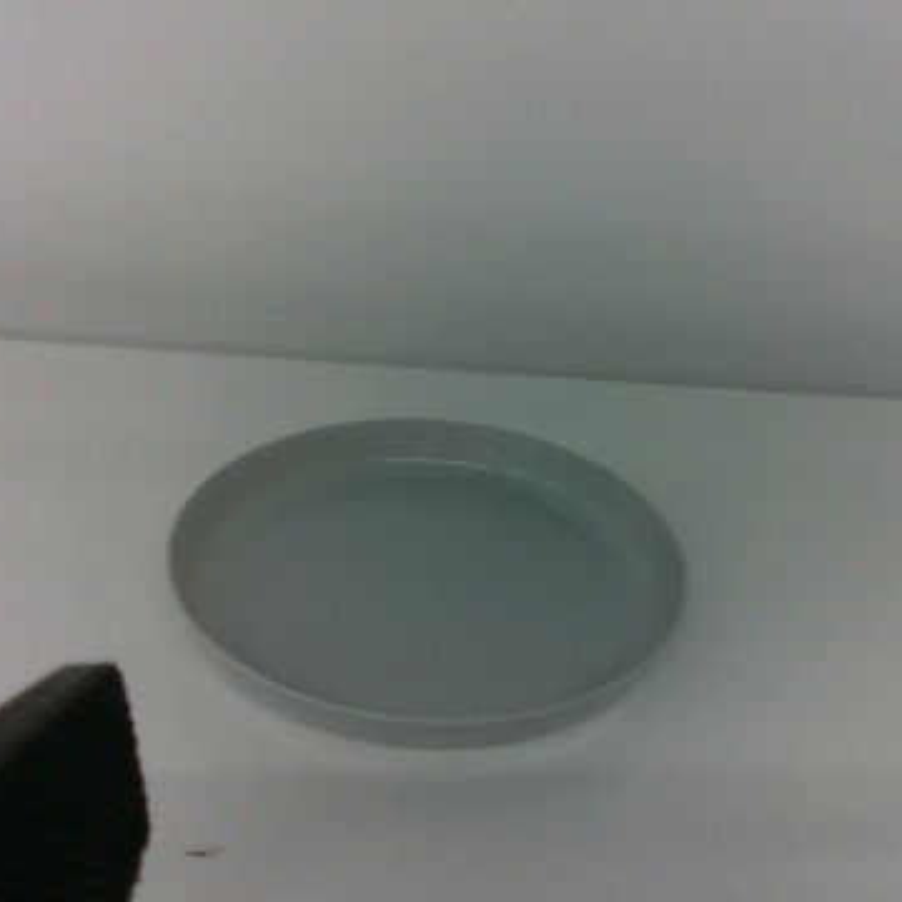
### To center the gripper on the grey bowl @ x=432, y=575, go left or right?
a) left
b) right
a

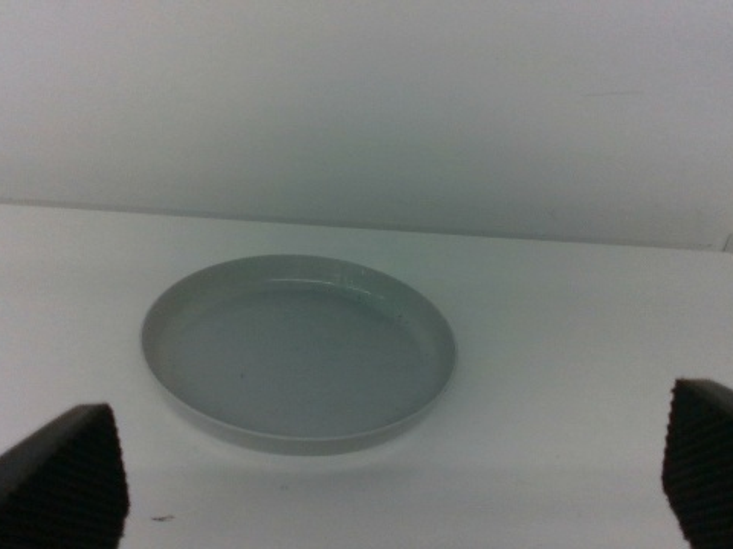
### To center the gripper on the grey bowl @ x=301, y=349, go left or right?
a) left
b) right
a

